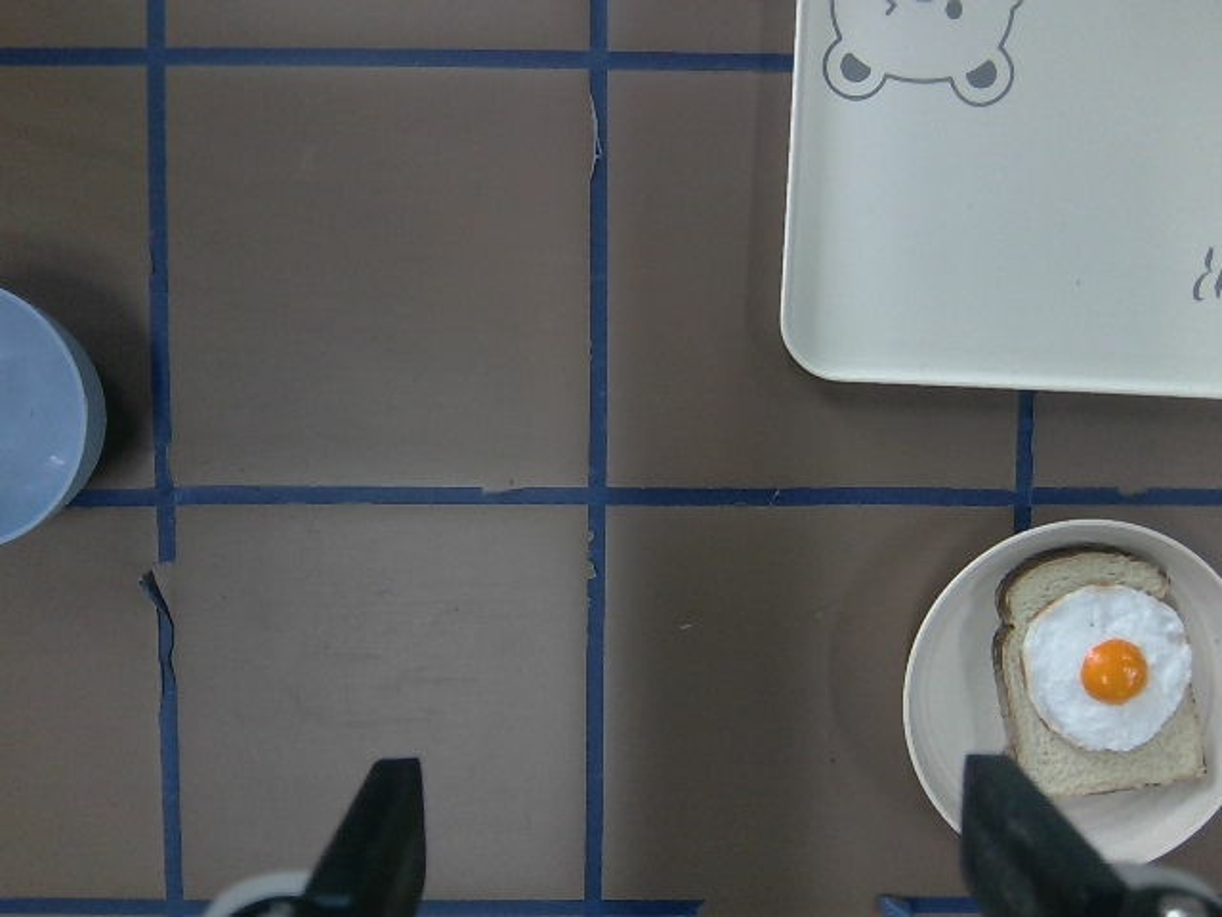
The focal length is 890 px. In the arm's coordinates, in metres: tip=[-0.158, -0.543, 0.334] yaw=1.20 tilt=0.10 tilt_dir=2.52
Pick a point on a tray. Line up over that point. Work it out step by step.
Tray: pixel (1003, 214)
Going straight down, the gripper lands at: (629, 556)
Offset right in the image ≈ 0.208 m
Offset up in the image ≈ 0.184 m
Image right, in the arm's axes = (cos(yaw), sin(yaw)) = (cos(1.20), sin(1.20)) = (0.362, 0.932)
Image up, in the arm's axes = (-sin(yaw), cos(yaw)) = (-0.932, 0.362)
Move = offset right × image right + offset up × image up = 0.208 × (0.362, 0.932) + 0.184 × (-0.932, 0.362) = (-0.096, 0.260) m
Target = tip + move = (-0.158, -0.543) + (-0.096, 0.260) = (-0.254, -0.283) m
Distance to move = √((-0.096)² + 0.260²) = 0.277 m
Lined up before moving (within 0.02 m)? 0.277 ≥ 0.02, so no
